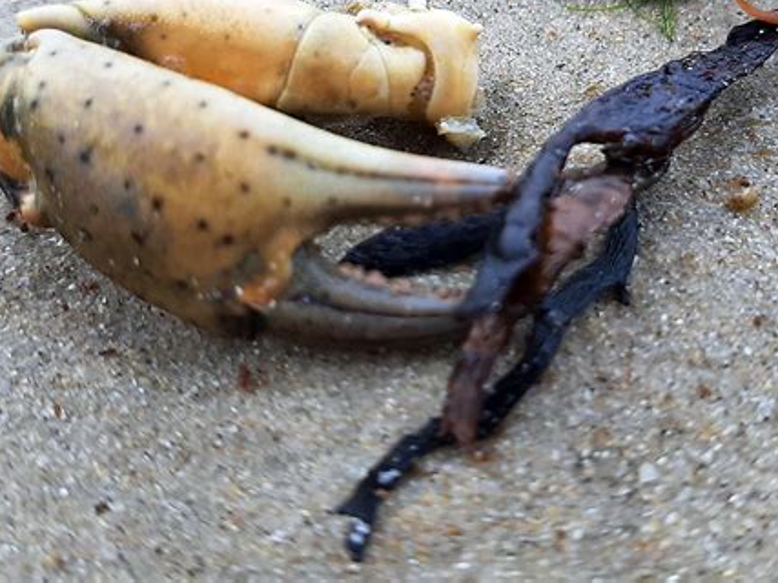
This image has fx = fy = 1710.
1. How far apart are the claw shell segment near (190, 173) and the dark brown seaweed near (522, 248) in real space, point to point?
2.9 cm
2. What's the camera's distance to the claw shell segment near (190, 173)?
14.4 cm
3. Looking at this photo, what's the depth of the surface at (90, 110)?
14.9 cm
4. i need the depth for the surface at (345, 210)
14.1 cm
